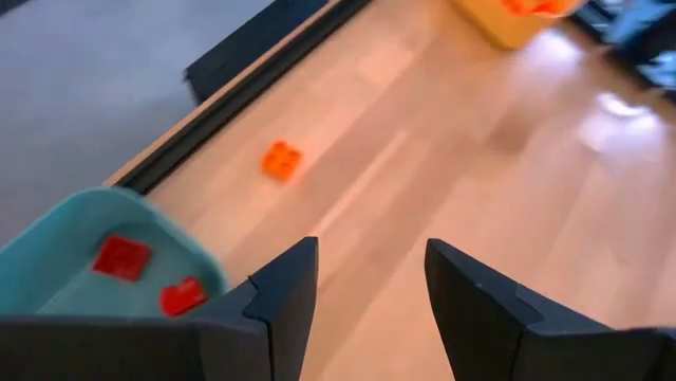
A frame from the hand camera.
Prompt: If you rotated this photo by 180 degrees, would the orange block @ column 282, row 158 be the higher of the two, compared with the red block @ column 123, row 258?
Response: No

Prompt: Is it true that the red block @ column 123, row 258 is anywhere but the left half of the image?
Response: No

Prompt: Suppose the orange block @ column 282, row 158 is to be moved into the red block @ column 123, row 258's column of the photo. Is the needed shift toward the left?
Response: Yes

